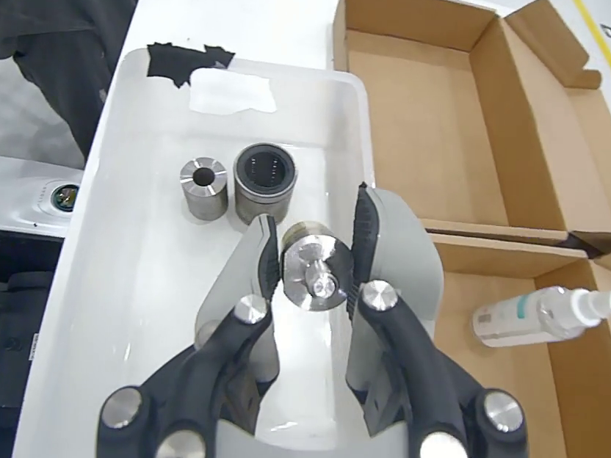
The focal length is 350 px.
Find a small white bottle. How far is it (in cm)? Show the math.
Position in the image: (554, 313)
Opposite edges: (546, 287), (555, 341)
Size in pixels = √((555 - 546)² + (341 - 287)²) = 55 px
Real size ≈ 4.0 cm
Depth = focal length × real size / size in pixels = 350 × 4.0 / 55 = 25.5 cm
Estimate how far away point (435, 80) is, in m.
0.468
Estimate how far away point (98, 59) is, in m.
0.519
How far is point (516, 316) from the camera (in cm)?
28.1
